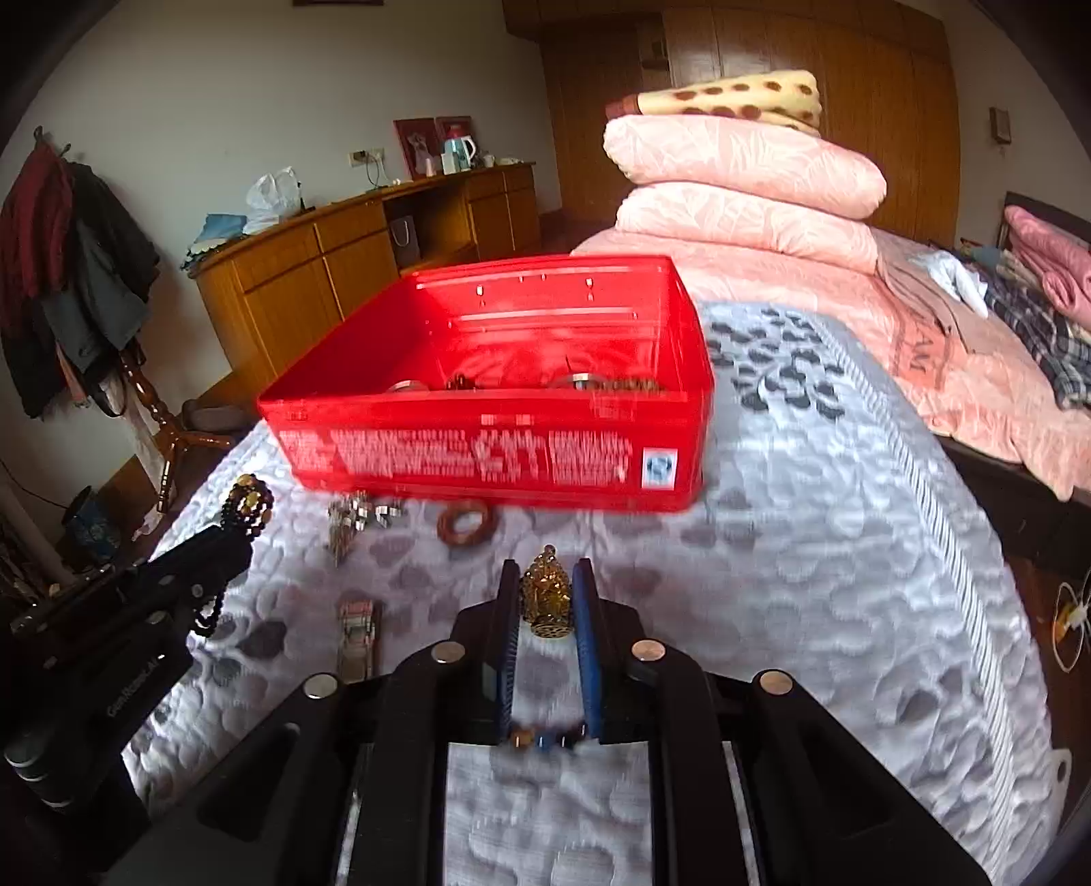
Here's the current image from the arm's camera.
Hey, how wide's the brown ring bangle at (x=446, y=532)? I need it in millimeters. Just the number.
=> 31
